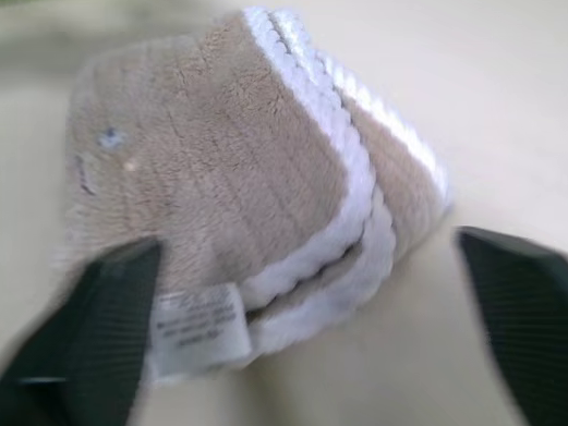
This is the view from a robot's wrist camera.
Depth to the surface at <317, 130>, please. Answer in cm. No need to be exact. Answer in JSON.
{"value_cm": 15}
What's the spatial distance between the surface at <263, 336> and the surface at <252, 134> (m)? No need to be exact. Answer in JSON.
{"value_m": 0.07}
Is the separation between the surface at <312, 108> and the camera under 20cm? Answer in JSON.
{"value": true}
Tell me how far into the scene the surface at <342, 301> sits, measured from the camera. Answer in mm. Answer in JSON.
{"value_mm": 126}
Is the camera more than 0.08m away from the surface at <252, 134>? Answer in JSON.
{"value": true}
